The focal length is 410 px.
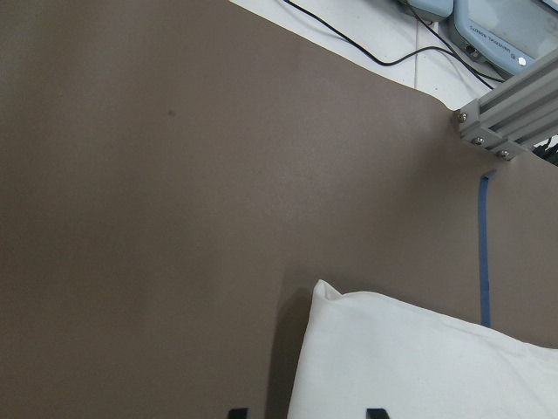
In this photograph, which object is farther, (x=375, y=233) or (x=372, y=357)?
(x=375, y=233)

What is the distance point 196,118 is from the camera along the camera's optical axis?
273mm

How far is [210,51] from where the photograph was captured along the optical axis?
29.5 centimetres

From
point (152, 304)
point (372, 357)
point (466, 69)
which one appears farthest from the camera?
point (466, 69)

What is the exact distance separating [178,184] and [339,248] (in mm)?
119

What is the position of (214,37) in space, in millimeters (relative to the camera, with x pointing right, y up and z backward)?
(-48, 130, -301)

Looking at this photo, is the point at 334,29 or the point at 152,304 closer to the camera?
the point at 152,304

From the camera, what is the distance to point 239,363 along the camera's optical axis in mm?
234

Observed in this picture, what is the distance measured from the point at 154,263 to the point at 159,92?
114 millimetres

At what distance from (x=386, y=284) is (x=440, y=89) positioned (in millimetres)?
383

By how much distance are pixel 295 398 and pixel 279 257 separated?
85 mm

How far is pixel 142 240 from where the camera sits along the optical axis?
234 mm

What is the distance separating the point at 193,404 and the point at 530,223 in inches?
13.60

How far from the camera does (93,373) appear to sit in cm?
20.3

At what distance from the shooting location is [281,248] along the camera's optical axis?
0.269 m

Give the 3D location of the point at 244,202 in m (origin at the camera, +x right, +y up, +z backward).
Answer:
(-0.023, 0.006, -0.268)

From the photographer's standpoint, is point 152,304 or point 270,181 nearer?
point 152,304

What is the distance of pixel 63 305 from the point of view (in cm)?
20.7

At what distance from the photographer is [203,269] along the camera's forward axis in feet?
0.797

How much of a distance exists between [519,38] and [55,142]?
2.303ft

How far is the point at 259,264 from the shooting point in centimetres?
25.9

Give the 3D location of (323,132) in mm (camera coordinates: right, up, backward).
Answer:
(35, 62, -316)

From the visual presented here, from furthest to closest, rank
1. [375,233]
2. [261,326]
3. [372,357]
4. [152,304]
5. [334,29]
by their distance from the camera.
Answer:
[334,29] → [375,233] → [372,357] → [261,326] → [152,304]
